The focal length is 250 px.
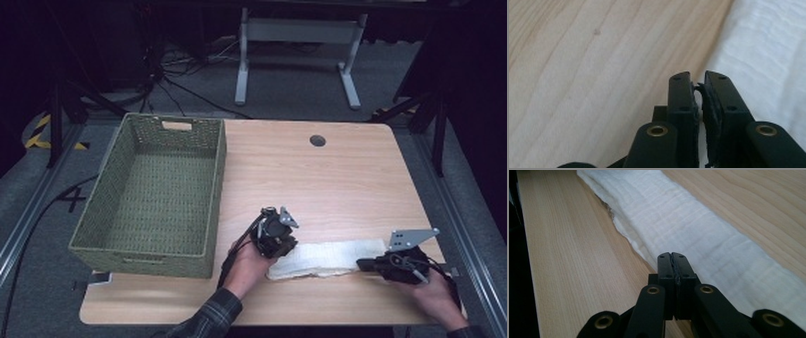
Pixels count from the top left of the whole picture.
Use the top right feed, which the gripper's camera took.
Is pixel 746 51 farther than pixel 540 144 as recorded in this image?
Yes

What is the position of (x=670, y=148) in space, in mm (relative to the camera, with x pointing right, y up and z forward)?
(4, -18, 66)

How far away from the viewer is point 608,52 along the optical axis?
0.458 feet

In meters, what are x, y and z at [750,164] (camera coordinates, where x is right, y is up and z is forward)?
(0.028, -0.024, 0.070)

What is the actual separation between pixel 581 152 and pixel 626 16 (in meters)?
0.081

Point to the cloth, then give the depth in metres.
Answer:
(790, 33), 0.148 metres

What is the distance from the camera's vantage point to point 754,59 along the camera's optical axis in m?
0.139

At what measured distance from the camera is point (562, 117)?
0.125 m

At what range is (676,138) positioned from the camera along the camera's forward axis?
0.232 ft

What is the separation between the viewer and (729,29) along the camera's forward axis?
5.83 inches

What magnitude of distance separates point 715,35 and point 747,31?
21 mm

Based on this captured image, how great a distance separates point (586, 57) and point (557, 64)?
1.6 cm

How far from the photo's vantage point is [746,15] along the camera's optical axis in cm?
15.3

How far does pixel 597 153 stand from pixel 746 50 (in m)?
0.100

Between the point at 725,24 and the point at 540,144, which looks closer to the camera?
the point at 540,144

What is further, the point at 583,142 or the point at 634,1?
the point at 634,1

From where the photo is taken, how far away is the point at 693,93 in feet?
0.307

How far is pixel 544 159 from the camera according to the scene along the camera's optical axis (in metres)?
0.116
